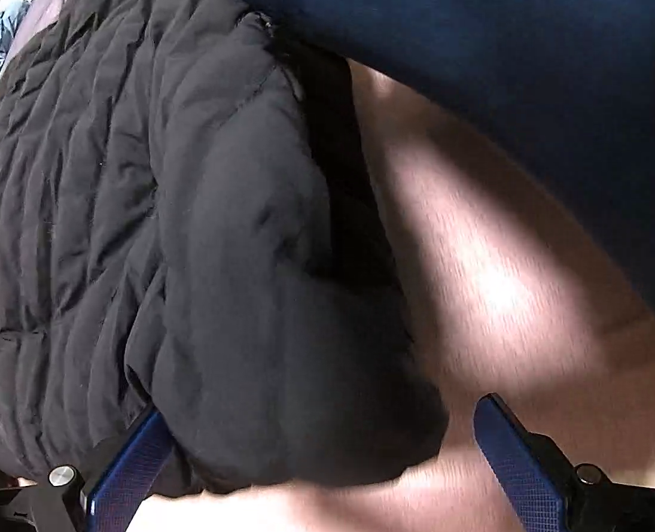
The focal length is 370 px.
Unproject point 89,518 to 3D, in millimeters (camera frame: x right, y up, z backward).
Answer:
(-51, -53, -51)

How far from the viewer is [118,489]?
6.4cm

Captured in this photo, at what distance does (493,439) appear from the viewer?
0.282ft

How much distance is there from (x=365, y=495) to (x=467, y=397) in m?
0.05

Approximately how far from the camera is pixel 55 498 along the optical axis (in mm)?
49

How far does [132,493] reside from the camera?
0.224 feet

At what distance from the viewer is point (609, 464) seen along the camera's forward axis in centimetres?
7.9

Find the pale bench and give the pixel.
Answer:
(475, 322)

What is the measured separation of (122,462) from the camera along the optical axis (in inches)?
2.68

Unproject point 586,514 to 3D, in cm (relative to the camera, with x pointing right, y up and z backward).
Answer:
(5.4, -4.9, -4.7)

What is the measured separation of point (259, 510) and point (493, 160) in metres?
0.16

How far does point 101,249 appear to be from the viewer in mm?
139

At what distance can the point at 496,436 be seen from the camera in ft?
0.28
